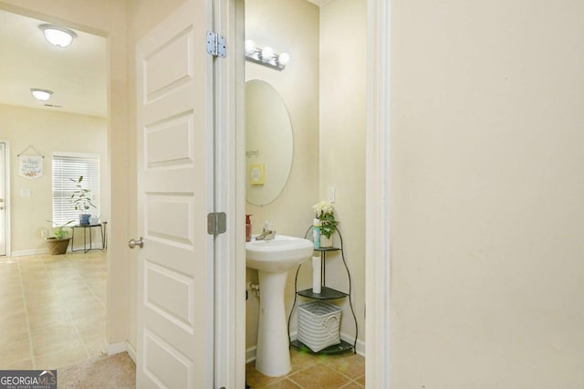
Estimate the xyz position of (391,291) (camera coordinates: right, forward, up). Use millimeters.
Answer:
(235, 787, -231)

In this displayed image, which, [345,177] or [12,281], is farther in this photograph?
[12,281]

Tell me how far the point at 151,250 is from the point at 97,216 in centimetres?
600

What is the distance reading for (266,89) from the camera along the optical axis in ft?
8.05

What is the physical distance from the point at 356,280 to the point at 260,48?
1.83 metres

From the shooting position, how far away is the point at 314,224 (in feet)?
8.54

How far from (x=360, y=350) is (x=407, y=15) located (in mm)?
2297

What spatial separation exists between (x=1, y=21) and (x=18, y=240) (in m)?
4.44

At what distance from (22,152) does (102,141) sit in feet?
4.38

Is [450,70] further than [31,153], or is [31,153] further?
[31,153]

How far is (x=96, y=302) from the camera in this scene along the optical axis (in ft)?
11.6

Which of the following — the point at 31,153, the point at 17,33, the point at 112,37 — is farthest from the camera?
the point at 31,153

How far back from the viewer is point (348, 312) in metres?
2.56

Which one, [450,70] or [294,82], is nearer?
[450,70]

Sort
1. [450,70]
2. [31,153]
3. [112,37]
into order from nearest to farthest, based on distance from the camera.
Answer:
[450,70] → [112,37] → [31,153]

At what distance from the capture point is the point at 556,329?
22.1 inches

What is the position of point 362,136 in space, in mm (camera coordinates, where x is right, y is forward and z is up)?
(510, 2395, 418)

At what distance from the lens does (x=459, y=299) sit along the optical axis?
26.6 inches

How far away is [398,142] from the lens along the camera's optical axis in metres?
0.77

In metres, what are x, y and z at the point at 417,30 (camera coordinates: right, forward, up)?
(0.28, 0.74, 0.36)

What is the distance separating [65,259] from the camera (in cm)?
571

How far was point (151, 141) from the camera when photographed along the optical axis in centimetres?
177

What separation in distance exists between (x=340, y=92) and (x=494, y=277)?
7.06ft
